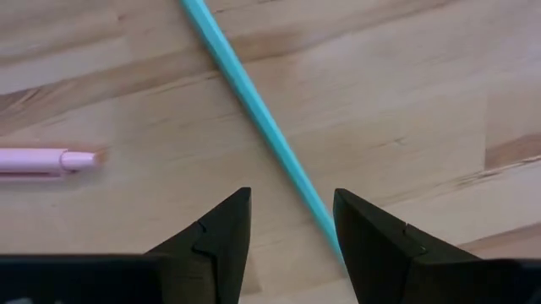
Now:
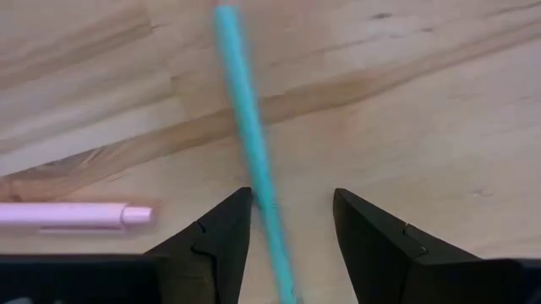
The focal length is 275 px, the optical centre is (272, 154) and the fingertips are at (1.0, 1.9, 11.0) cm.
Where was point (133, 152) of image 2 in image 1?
[75, 93]
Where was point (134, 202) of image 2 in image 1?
[75, 147]
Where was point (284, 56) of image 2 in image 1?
[230, 3]
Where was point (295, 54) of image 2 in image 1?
[239, 2]
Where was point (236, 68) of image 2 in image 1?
[197, 9]
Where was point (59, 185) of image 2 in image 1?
out of view
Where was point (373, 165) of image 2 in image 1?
[307, 114]
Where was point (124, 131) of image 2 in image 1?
[66, 70]
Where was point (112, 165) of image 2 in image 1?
[51, 108]
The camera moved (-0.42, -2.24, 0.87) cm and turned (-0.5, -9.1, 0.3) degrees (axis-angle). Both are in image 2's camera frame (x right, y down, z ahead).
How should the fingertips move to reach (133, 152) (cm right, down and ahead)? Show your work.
Same point in image 1: (75, 93)
Lens distortion: small
Corrected for the turn = (75, 93) rotated by (0.5, 9.1, -0.3) degrees = (134, 97)
Disparity in y = 97 − 152 = -55 px
Pixels from centre = 97 − 154 = -57 px
Depth = (focal length × move down − pixels from centre × move ahead) / disparity = (275 × (-2.24) − (-57) × 0.87) / (-55) = (-616 − (-49.59)) / (-55) = -566.41 / (-55) = 10.3 cm
Right of the camera = (x − centre x) × depth / focal length = (133 − 272) × 10.3 / 275 = -5.2 cm
Down from the camera = (y − centre y) × depth / focal length = (152 − 154) × 10.3 / 275 = -0.1 cm
Offset = (right, down, depth) − fingertips = (-5.2, -0.1, 10.3) − (1.0, 1.9, 11.0) = (-6.2, -2.0, -0.7) cm
Would the fingertips close on that exact spot? no
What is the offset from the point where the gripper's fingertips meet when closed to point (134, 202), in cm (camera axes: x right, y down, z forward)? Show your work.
Same point in image 1: (75, 147)
Lens distortion: small
Corrected for the turn = (75, 147) rotated by (0.5, 9.1, -0.3) degrees = (135, 146)
Disparity in y = 146 − 202 = -56 px
Pixels from centre = 146 − 154 = -8 px
Depth = (focal length × move down − pixels from centre × move ahead) / disparity = (275 × (-2.24) − (-8) × 0.87) / (-56) = (-616 − (-6.96)) / (-56) = -609.04 / (-56) = 10.9 cm
Right of the camera = (x − centre x) × depth / focal length = (134 − 272) × 10.9 / 275 = -5.5 cm
Down from the camera = (y − centre y) × depth / focal length = (202 − 154) × 10.9 / 275 = 1.9 cm
Offset = (right, down, depth) − fingertips = (-5.5, 1.9, 10.9) − (1.0, 1.9, 11.0) = (-6.5, 0.0, -0.1) cm
Would the fingertips close on that exact spot? no
